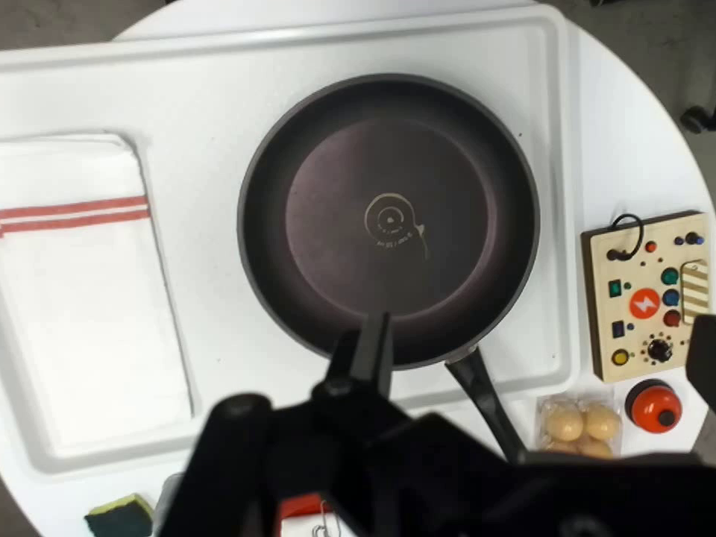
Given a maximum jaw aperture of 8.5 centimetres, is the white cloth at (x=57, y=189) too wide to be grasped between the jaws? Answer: yes
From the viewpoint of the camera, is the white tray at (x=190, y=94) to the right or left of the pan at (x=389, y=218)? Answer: left
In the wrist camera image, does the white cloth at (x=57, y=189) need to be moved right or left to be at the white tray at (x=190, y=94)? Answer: right
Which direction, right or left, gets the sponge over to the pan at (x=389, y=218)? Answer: right
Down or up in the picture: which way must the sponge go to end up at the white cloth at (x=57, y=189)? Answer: up
